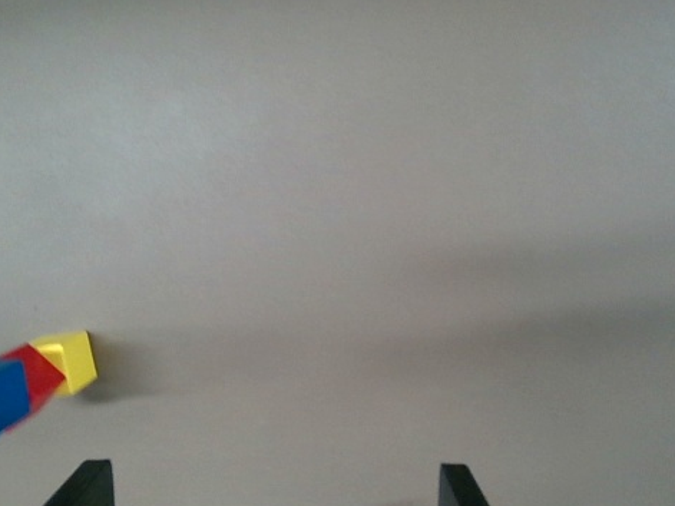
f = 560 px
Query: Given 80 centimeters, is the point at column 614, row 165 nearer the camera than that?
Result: yes
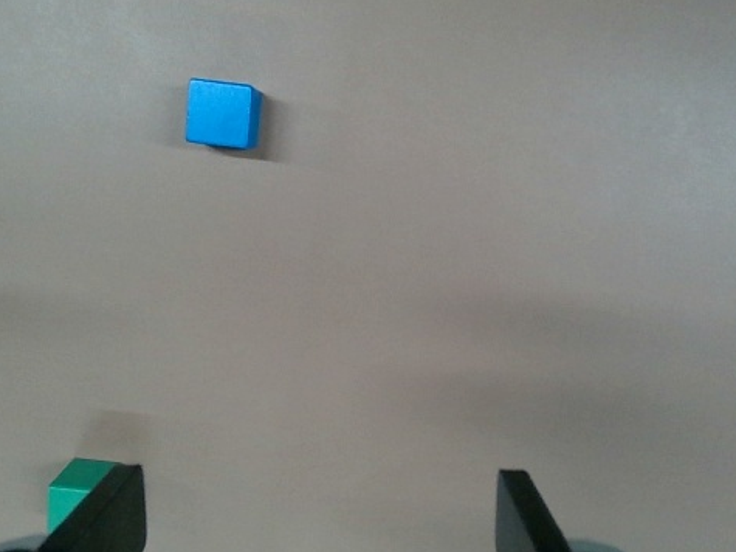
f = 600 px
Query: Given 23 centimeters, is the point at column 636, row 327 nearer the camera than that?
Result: no
